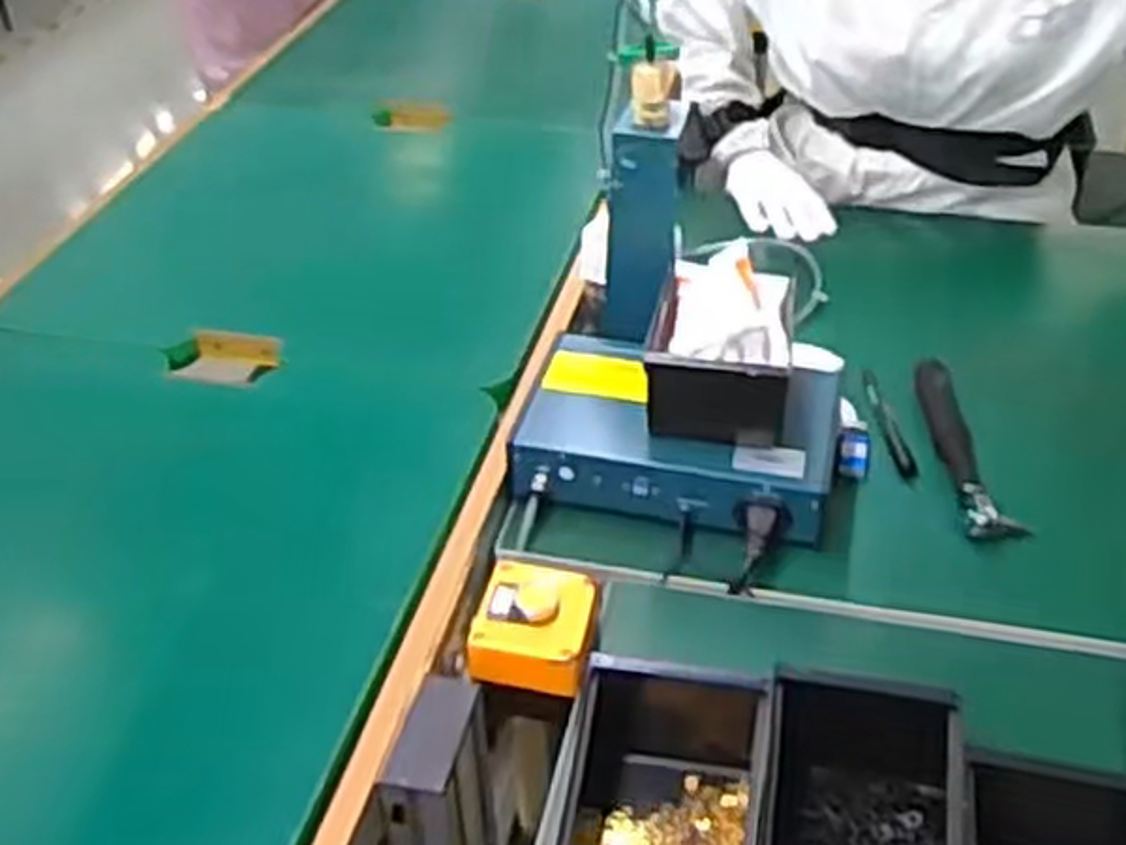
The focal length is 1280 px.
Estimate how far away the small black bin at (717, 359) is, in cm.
96.0
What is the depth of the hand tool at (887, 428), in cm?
104.4
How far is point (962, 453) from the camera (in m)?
0.99
